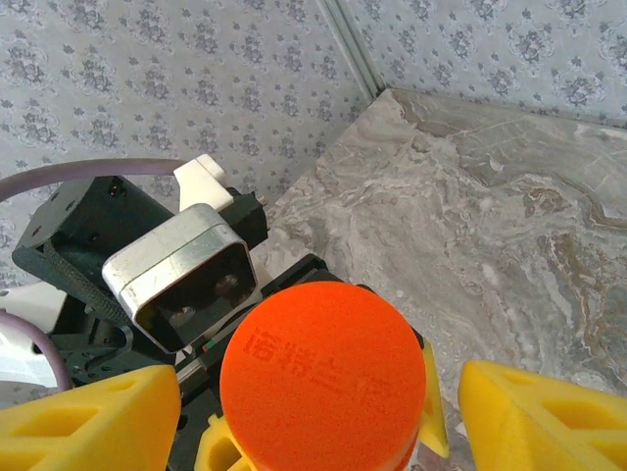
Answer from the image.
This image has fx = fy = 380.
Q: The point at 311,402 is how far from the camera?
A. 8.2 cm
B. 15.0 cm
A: A
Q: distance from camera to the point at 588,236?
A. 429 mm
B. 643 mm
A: A
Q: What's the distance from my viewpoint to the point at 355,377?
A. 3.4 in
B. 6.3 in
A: A
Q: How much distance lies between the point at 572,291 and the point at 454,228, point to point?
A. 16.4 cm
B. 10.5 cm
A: A
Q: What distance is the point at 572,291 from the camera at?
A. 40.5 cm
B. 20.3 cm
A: A
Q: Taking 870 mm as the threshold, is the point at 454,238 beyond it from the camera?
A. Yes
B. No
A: B
